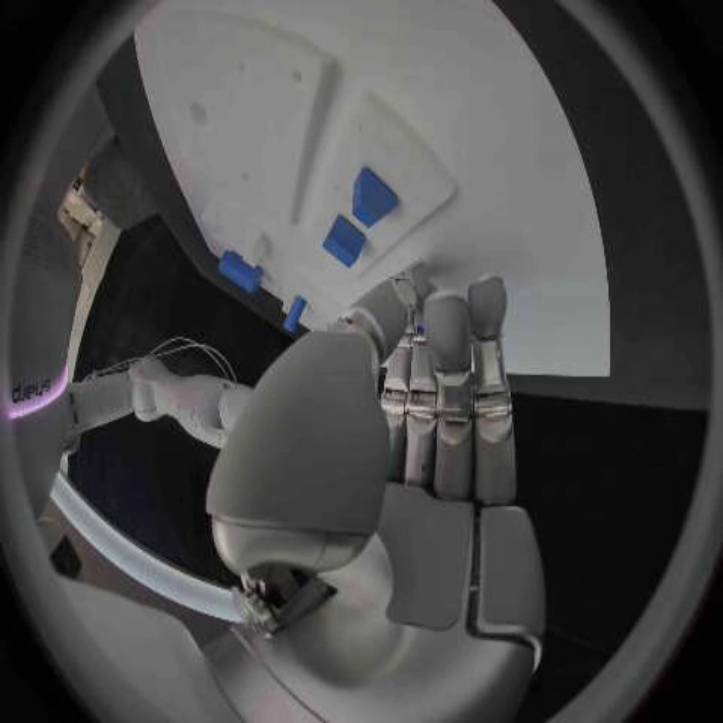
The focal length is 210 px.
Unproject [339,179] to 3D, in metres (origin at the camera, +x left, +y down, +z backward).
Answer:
(0.013, -0.076, -0.090)

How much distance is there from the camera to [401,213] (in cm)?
9.3

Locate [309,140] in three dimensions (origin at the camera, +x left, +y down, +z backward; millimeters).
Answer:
(27, -88, -77)

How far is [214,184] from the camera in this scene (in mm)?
123

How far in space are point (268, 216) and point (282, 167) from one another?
60 millimetres

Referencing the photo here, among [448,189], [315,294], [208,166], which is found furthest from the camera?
[315,294]

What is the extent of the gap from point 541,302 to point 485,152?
0.084 metres

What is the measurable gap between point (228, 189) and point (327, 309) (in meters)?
0.163

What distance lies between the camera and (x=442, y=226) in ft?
0.325

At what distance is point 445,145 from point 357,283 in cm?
13.0

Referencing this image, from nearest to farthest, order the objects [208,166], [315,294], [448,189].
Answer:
[448,189] → [208,166] → [315,294]

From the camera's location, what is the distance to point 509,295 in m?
0.112

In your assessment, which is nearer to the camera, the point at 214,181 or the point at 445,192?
the point at 445,192

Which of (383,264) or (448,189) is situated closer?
(448,189)

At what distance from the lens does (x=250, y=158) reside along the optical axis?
93 millimetres

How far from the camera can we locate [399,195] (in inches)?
3.35

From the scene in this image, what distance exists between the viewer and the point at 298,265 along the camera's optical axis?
8.05 inches

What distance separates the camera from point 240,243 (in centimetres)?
19.5

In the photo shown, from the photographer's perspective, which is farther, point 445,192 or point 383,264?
point 383,264

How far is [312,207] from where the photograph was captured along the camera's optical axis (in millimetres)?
123

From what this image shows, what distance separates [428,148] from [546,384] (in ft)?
0.761

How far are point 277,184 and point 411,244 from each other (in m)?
0.093

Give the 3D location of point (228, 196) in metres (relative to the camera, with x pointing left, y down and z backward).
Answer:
(0.119, -0.116, -0.133)
